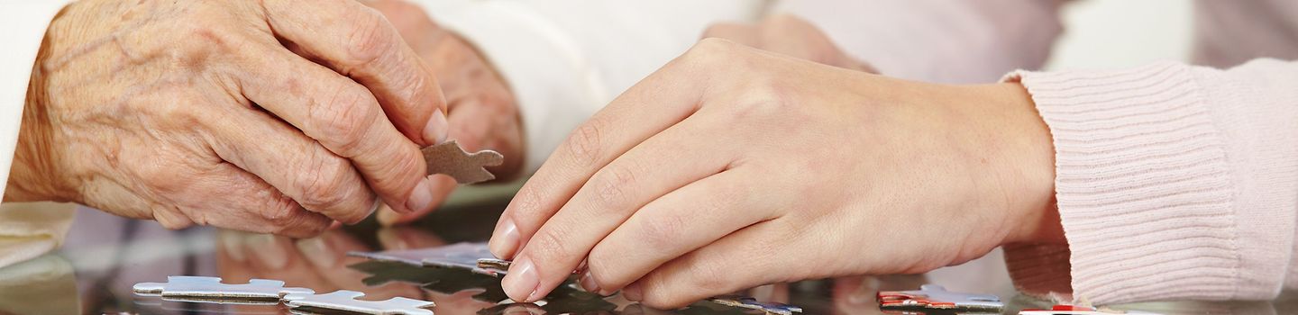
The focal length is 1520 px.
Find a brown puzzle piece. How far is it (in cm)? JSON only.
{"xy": [461, 162], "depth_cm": 45.4}
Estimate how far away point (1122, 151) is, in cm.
42.4
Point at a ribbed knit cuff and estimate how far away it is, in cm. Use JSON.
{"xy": [1138, 184], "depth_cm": 42.2}
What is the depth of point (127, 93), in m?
0.417
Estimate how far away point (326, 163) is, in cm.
42.5
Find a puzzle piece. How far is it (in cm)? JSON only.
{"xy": [215, 288], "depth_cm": 40.4}
